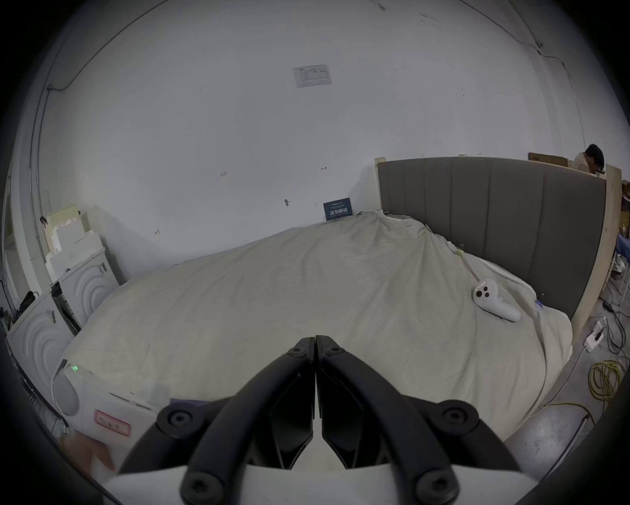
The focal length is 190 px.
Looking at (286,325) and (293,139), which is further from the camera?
(293,139)

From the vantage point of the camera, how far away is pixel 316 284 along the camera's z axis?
569mm

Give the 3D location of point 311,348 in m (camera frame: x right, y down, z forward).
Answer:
(-0.002, 0.049, 0.092)

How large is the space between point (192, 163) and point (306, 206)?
800 mm

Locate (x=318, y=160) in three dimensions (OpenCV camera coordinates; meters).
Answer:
(0.022, -0.560, 1.106)

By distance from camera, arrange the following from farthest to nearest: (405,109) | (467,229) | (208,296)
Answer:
(405,109)
(208,296)
(467,229)

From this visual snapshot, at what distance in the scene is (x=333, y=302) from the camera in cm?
47.7

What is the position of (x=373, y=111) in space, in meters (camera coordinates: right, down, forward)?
(0.377, -0.919, 1.009)

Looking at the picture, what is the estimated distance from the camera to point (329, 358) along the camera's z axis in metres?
0.079

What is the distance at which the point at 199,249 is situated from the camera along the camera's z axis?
119.9 centimetres

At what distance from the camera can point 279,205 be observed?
1.175 meters

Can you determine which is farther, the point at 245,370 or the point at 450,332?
the point at 245,370

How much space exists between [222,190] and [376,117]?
1.094 meters

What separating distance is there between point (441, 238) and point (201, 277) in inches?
39.32

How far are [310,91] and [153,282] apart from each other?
1491 mm

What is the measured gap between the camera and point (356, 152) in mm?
1109

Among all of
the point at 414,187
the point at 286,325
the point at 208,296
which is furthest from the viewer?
the point at 414,187

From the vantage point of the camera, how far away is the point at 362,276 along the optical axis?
0.543 metres

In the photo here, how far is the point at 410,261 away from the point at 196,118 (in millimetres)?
1405

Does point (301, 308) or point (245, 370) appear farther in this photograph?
point (301, 308)

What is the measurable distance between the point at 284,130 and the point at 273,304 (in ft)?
3.299

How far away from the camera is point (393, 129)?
3.498 feet

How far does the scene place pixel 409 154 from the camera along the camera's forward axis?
1141 mm
